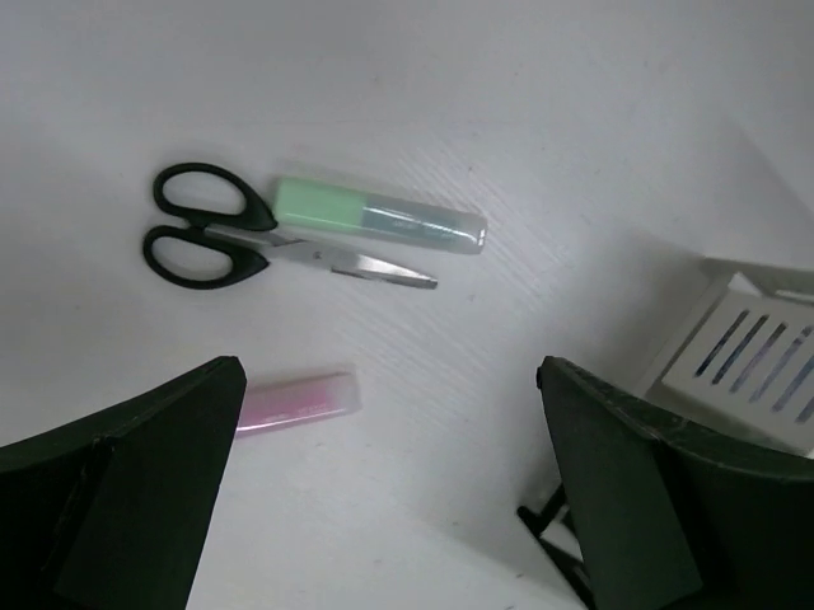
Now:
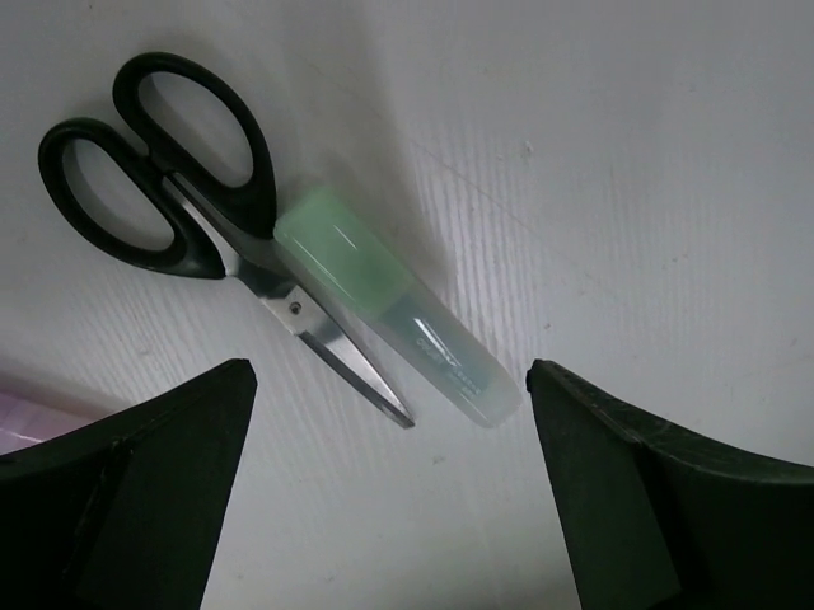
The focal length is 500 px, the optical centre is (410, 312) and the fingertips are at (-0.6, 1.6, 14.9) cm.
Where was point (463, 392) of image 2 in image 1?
[444, 237]
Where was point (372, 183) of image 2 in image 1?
[308, 159]
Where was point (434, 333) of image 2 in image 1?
[399, 213]
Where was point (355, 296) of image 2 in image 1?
[342, 221]
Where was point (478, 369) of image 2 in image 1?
[444, 217]
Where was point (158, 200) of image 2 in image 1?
[209, 243]
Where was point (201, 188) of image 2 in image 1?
[224, 223]
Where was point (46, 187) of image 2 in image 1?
[159, 275]
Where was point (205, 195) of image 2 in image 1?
[229, 225]
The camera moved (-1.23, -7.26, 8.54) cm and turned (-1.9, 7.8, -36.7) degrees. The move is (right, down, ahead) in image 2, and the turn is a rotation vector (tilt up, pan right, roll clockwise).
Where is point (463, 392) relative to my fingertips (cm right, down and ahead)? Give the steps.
Match in image 1: (444, 237)
Lens distortion: small
Without the rotation = (444, 237) rotated by (1.9, -7.8, 36.7) degrees = (424, 236)
Disparity in y = 236 − 392 = -156 px
Pixels from centre = 236 − 312 = -76 px
Depth = (focal length × move down − pixels from centre × move ahead) ÷ disparity = (500 × (-7.26) − (-76) × 8.54) ÷ (-156) = (-3630 − (-649.04)) ÷ (-156) = -2980.96 ÷ (-156) = 19.1 cm
Right of the camera = (x − centre x) × depth ÷ focal length = (463 − 410) × 19.1 ÷ 500 = 2.0 cm
Down from the camera = (y − centre y) × depth ÷ focal length = (392 − 312) × 19.1 ÷ 500 = 3.1 cm
Offset = (right, down, depth) − fingertips = (2.0, 3.1, 19.1) − (-0.6, 1.6, 14.9) = (2.6, 1.5, 4.2) cm
Between the fingers? no
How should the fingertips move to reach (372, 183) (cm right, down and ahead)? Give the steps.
Match in image 1: (308, 159)
Lens distortion: small
Without the rotation = (308, 159) rotated by (1.9, -7.8, 36.7) degrees = (361, 85)
Disparity in y = 85 − 183 = -98 px
Pixels from centre = 85 − 312 = -227 px
Depth = (focal length × move down − pixels from centre × move ahead) ÷ disparity = (500 × (-7.26) − (-227) × 8.54) ÷ (-98) = (-3630 − (-1938.58)) ÷ (-98) = -1691.42 ÷ (-98) = 17.3 cm
Right of the camera = (x − centre x) × depth ÷ focal length = (372 − 410) × 17.3 ÷ 500 = -1.3 cm
Down from the camera = (y − centre y) × depth ÷ focal length = (183 − 312) × 17.3 ÷ 500 = -4.5 cm
Offset = (right, down, depth) − fingertips = (-1.3, -4.5, 17.3) − (-0.6, 1.6, 14.9) = (-0.7, -6.1, 2.4) cm
Between the fingers? no
